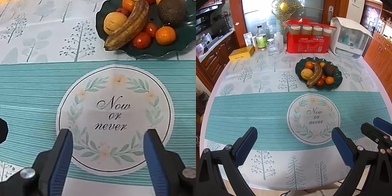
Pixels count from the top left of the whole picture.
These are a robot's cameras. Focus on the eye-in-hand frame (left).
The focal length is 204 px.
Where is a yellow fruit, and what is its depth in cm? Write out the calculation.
Location: (113, 22)
Edges: (103, 30), (121, 13)
Apparent span = √((121 - 103)² + (30 - 13)²) = 25 px
Actual span ≈ 5.1 cm
Depth = focal length · actual span / apparent span = 204 · 5.1 / 25 = 41.6 cm
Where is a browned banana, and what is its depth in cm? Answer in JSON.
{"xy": [129, 25], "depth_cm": 36.7}
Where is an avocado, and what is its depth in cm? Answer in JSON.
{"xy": [171, 11], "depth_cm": 37.3}
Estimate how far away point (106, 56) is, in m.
0.41
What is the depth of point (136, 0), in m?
0.42
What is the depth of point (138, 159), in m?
0.29
